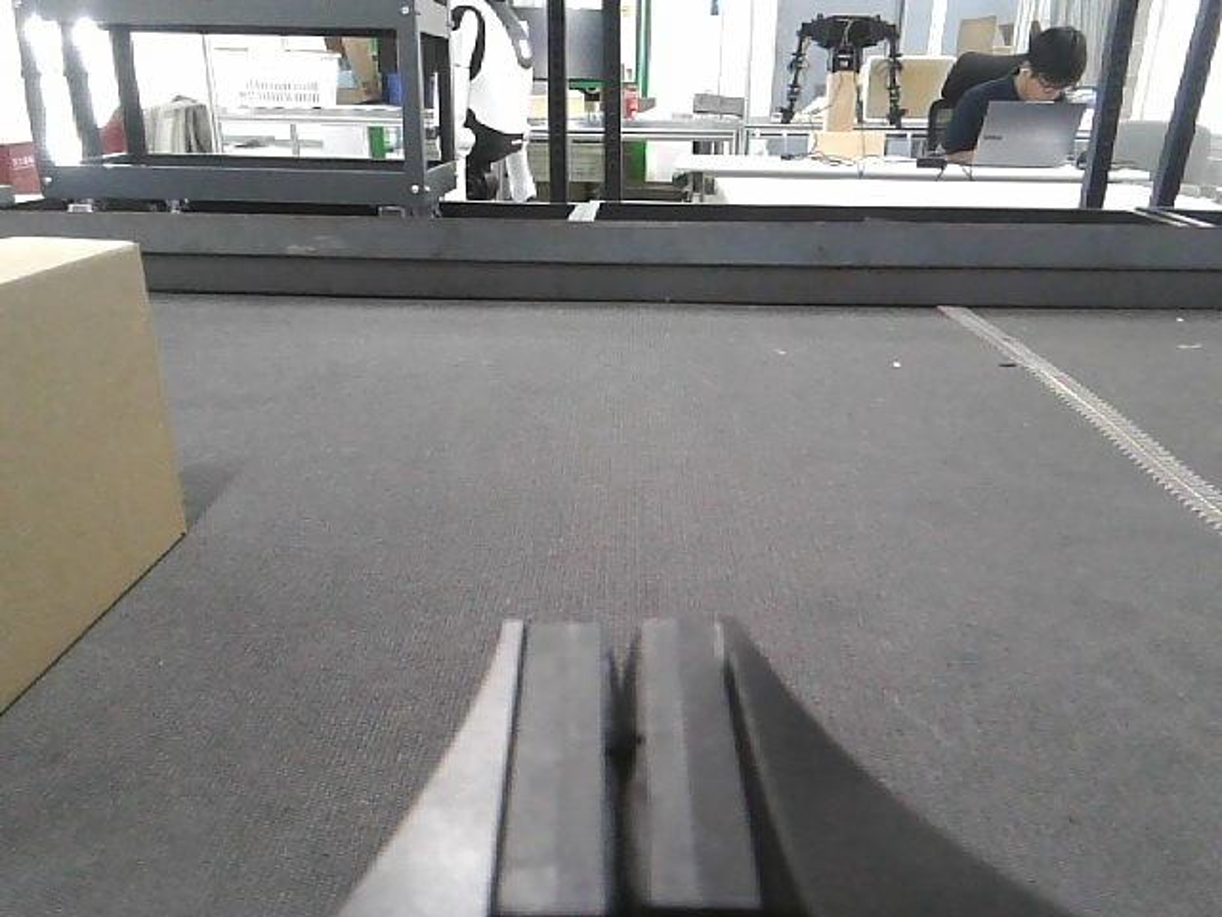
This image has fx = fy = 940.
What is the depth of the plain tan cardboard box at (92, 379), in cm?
42.3
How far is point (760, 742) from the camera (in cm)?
8.7
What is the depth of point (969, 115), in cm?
258.5
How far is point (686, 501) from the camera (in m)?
0.53
